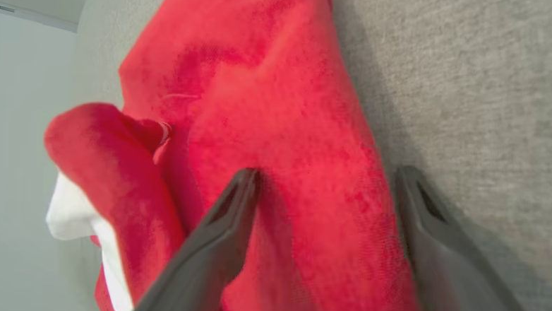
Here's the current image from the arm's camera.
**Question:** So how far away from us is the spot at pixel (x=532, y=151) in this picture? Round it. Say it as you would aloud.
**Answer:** seven centimetres

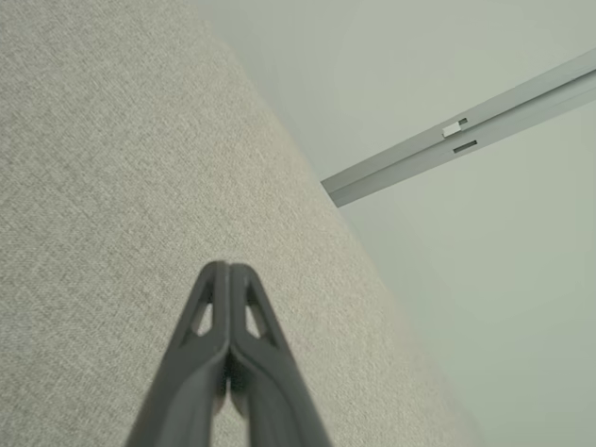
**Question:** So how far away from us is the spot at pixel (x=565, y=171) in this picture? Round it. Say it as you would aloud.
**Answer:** seventy-seven centimetres

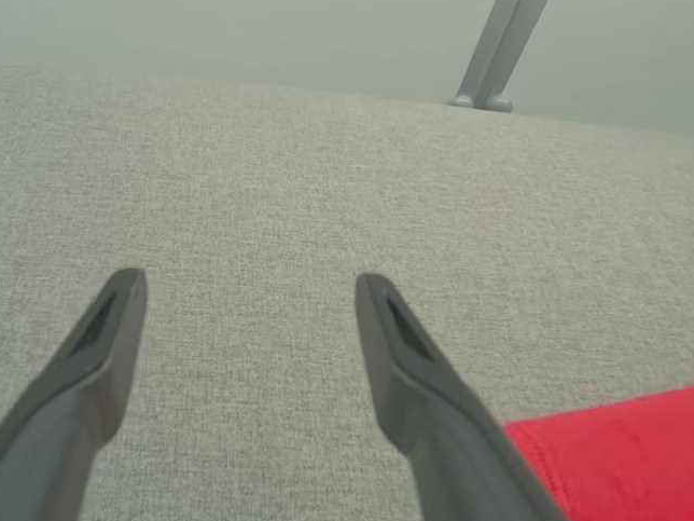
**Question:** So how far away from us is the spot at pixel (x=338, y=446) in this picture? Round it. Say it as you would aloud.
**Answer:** twenty-one centimetres

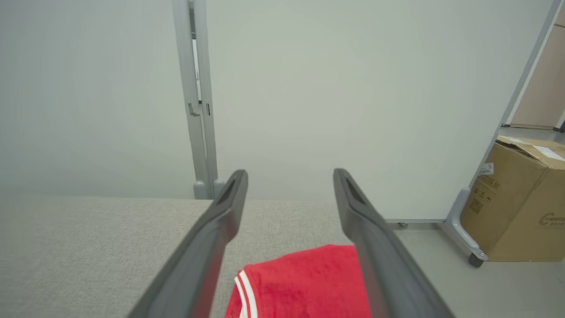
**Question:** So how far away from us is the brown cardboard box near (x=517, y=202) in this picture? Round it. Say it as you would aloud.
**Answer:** sixty-seven centimetres

